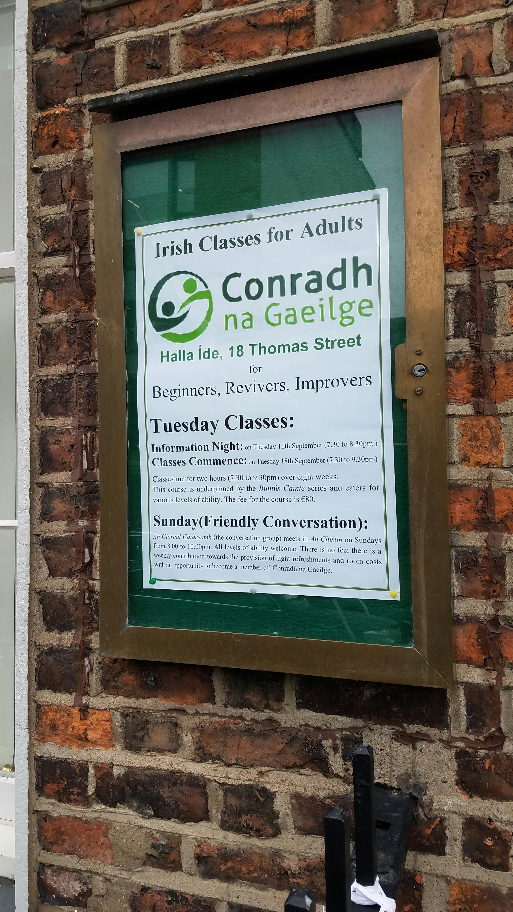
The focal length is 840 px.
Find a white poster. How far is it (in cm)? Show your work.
Pixel: (267, 401)
Endpoints: (267, 208), (270, 591)
Size in the image = sqrt((270 - 267)^2 + (591 - 208)^2) = 383 px
Physical size ≈ 58.8 cm
Depth = focal length * physical size / size in the image = 840 * 58.8 / 383 = 129.0 cm
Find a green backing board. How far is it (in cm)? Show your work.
Pixel: (257, 187)
Endpoints: (268, 129), (272, 632)
Size in the image = sqrt((272 - 268)^2 + (632 - 129)^2) = 503 px
Physical size ≈ 77.6 cm
Depth = focal length * physical size / size in the image = 840 * 77.6 / 503 = 129.6 cm
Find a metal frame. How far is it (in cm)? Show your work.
Pixel: (421, 406)
Endpoints: (293, 670), (298, 87)
Size in the image = sqrt((298 - 293)^2 + (670 - 87)^2) = 583 px
Physical size ≈ 85.8 cm
Depth = focal length * physical size / size in the image = 840 * 85.8 / 583 = 123.6 cm
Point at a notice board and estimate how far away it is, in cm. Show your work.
Pixel: (268, 385)
Endpoints: (268, 93), (268, 663)
Size in the image = 663 - 93 = 570 px
Physical size ≈ 87.7 cm
Depth = focal length * physical size / size in the image = 840 * 87.7 / 570 = 129.2 cm
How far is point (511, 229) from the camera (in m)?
1.205
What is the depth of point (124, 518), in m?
1.376
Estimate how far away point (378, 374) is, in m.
1.232
